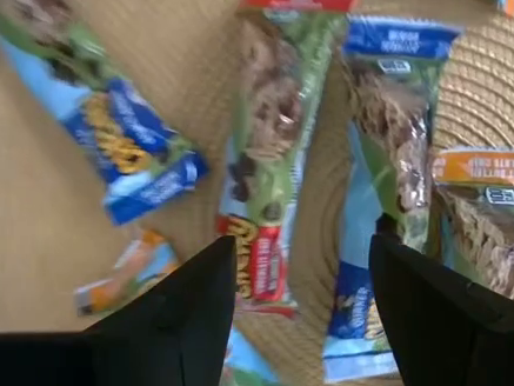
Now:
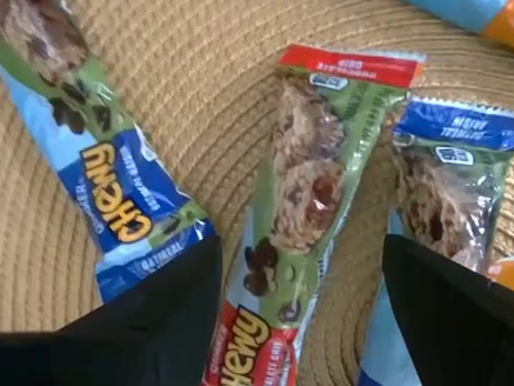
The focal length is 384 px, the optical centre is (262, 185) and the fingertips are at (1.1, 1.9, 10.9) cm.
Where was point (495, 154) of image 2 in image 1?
[430, 62]
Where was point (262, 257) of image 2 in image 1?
[242, 169]
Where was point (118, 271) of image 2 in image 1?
[125, 201]
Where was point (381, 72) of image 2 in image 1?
[326, 1]
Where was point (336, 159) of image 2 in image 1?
[294, 78]
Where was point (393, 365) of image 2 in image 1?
[359, 248]
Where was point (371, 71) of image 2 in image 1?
[317, 2]
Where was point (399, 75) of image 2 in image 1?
[341, 3]
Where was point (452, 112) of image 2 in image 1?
[387, 27]
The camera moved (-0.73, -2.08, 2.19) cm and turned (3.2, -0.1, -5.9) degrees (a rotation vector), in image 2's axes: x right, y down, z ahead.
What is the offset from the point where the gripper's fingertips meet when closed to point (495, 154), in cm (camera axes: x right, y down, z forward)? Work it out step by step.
In image 1: (430, 62)
Lens distortion: small
Without the rotation = (430, 62) rotated by (-3.2, 0.1, 5.9) degrees = (439, 103)
Parallax in x = 439 - 495 = -56 px
Pixels from centre = 439 - 262 = 177 px
Depth = (focal length * move right - pixels from centre * move ahead) / parallax = (384 * (-0.73) - 177 * 2.19) / (-56) = (-280.32 - 387.63) / (-56) = -667.95 / (-56) = 11.9 cm
Right of the camera = (x - centre x) * depth / focal length = (495 - 262) * 11.9 / 384 = 7.2 cm
Down from the camera = (y - centre y) * depth / focal length = (154 - 185) * 11.9 / 384 = -1.0 cm
From the fingertips = (right, down, depth) - fingertips = (7.2, -1.0, 11.9) - (1.1, 1.9, 10.9) = (6.1, -2.9, 1.0) cm
Is that point where the fingertips would close? no
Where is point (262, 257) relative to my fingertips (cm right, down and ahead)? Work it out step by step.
In image 1: (242, 169)
Lens distortion: small
Without the rotation = (242, 169) rotated by (-3.2, 0.1, 5.9) degrees = (243, 188)
Parallax in y = 188 - 257 = -69 px
Pixels from centre = 188 - 185 = 3 px
Depth = (focal length * move down - pixels from centre * move ahead) / parallax = (384 * (-2.08) - 3 * 2.19) / (-69) = (-798.72 - 6.57) / (-69) = -805.29 / (-69) = 11.7 cm
Right of the camera = (x - centre x) * depth / focal length = (262 - 262) * 11.7 / 384 = 0.0 cm
Down from the camera = (y - centre y) * depth / focal length = (257 - 185) * 11.7 / 384 = 2.2 cm
From the fingertips = (right, down, depth) - fingertips = (0.0, 2.2, 11.7) - (1.1, 1.9, 10.9) = (-1.1, 0.3, 0.8) cm
Is that point where the fingertips would close? maybe
